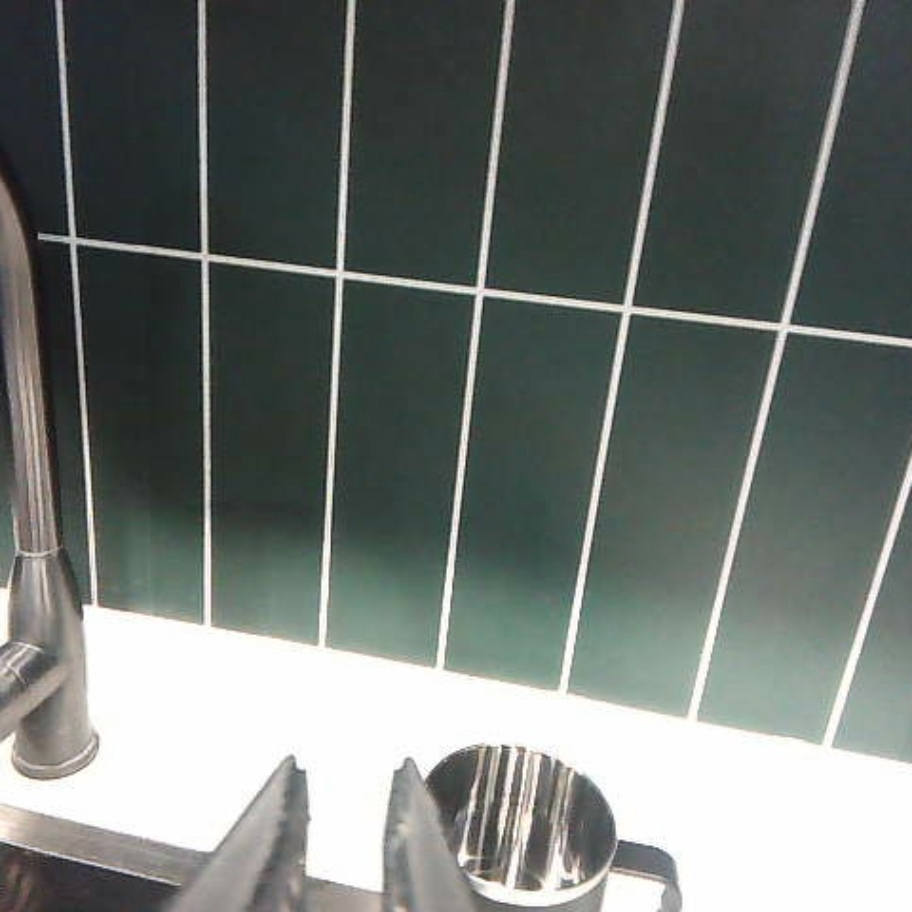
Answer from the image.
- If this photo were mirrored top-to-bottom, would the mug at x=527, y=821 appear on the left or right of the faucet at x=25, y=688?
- Right.
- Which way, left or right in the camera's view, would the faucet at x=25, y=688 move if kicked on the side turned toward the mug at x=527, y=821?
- Left.
